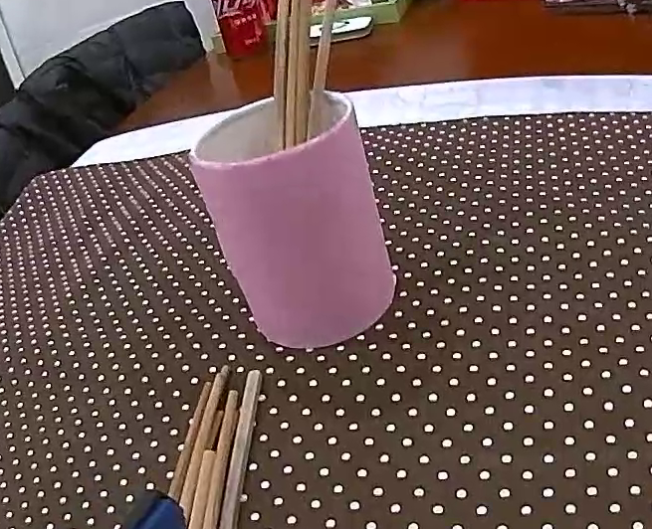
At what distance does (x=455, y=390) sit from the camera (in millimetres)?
267

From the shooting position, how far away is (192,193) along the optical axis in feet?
1.64

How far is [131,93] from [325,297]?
670mm

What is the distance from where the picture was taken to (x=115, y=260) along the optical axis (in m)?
0.45

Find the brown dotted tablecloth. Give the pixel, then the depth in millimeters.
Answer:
(628, 353), 253 millimeters

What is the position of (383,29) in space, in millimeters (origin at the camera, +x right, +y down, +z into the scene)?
(68, -317, 784)

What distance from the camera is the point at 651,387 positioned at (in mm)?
235

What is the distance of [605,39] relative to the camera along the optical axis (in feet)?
1.98

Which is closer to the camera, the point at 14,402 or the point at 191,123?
the point at 14,402

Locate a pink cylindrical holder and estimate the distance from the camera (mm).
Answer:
(295, 222), 273 mm

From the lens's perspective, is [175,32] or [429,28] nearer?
[429,28]

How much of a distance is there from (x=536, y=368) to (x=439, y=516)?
0.09 metres

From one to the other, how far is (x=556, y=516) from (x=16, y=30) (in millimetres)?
1531

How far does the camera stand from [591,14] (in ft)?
2.26

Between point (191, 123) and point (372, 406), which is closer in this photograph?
point (372, 406)

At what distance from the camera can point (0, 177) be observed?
2.240 ft

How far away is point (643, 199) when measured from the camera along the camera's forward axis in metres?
0.34

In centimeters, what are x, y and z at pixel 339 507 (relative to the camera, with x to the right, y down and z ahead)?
(0.4, 9.8, 23.5)

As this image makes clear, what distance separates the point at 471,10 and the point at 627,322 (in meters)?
0.65
